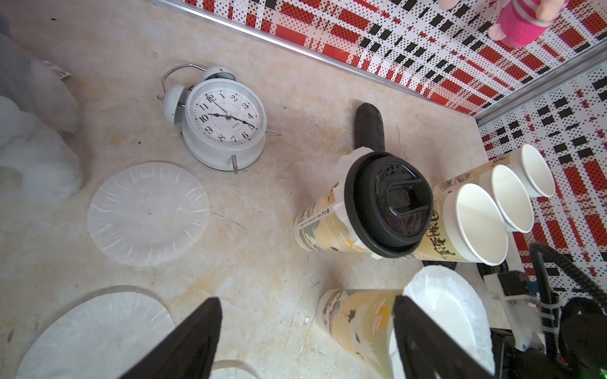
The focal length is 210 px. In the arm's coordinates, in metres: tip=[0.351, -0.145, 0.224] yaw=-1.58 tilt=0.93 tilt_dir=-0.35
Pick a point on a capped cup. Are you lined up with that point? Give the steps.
Capped cup: at (321, 226)
Spot straight below the gripper: (240, 289)
Error right in the picture ~ 0.065 m
Error up in the picture ~ 0.061 m
Picture right, in the arm's axes = (cos(yaw), sin(yaw)) = (cos(-1.58), sin(-1.58)) = (-0.009, -1.000)
Picture up, in the arm's axes = (-sin(yaw), cos(yaw)) = (1.000, -0.009)
Move = error right * picture right + error up * picture up = 0.065 * (-0.009, -1.000) + 0.061 * (1.000, -0.009) = (0.060, -0.066) m
Goal = tip + move = (0.351, -0.145) + (0.060, -0.066) = (0.411, -0.211) m
Length of the move = sqrt(0.060**2 + (-0.066)**2) = 0.089 m
Lined up (within 0.02 m)? 0.089 >= 0.02, so no
